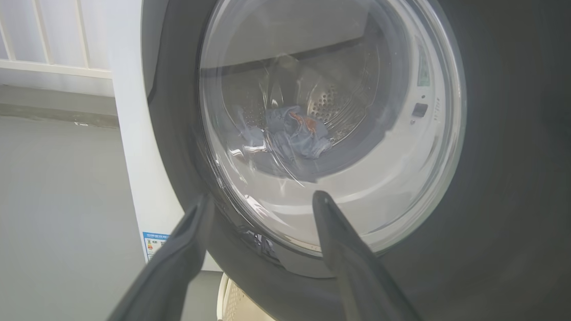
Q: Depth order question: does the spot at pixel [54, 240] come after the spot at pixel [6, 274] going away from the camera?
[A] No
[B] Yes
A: B
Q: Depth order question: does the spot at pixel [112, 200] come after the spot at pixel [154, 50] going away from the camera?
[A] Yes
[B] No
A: A
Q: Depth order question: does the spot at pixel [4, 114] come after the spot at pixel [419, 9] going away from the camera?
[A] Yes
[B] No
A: A
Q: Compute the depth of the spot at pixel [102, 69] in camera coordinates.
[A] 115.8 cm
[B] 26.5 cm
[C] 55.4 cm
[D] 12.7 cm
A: A
